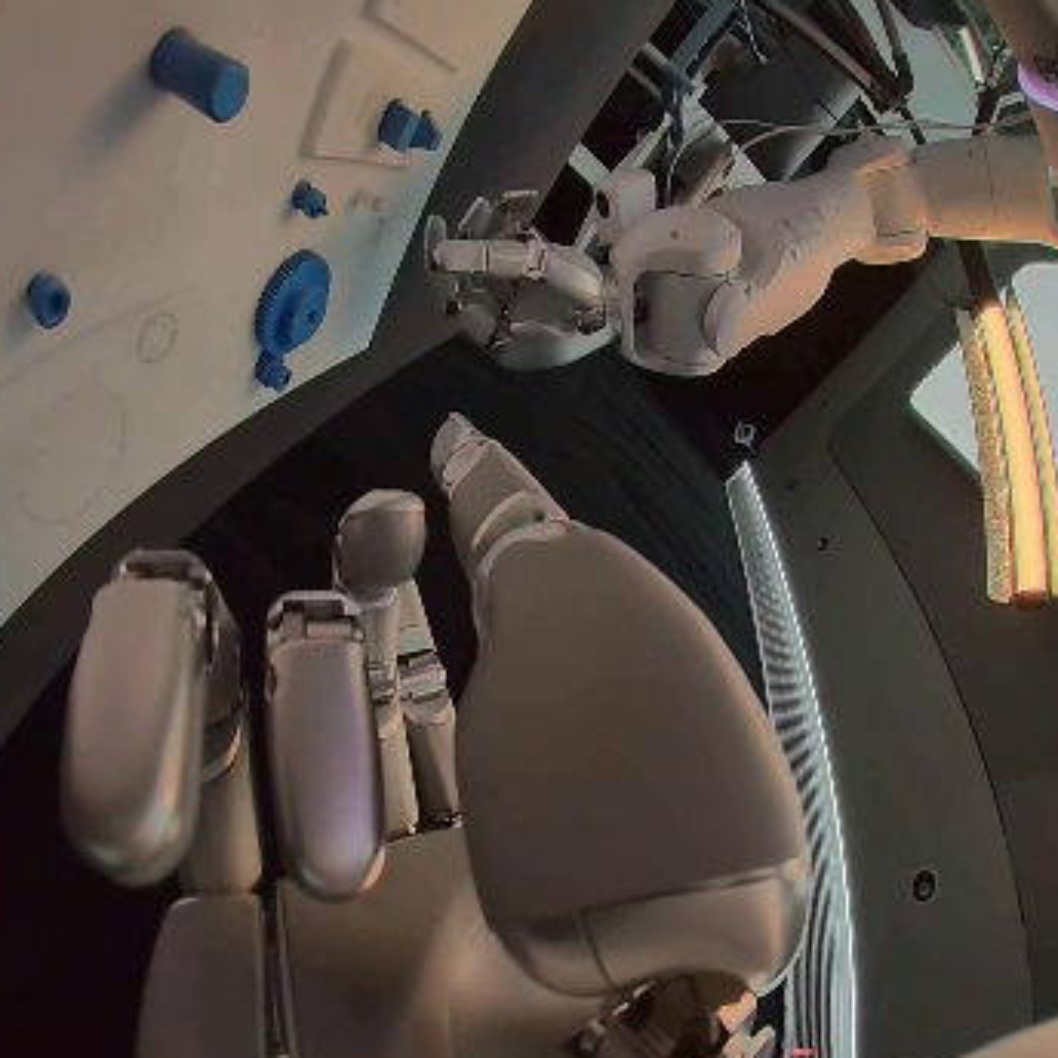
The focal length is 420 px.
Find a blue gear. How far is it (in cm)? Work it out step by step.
Pixel: (296, 299)
Endpoints: (271, 351), (317, 257)
Size in pixels = √((317 - 271)² + (351 - 257)²) = 105 px
Real size ≈ 5.6 cm
Depth = focal length · real size / size in pixels = 420 · 5.6 / 105 = 22.4 cm
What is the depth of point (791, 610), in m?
1.784
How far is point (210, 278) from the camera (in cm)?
16.0
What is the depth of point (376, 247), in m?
0.285
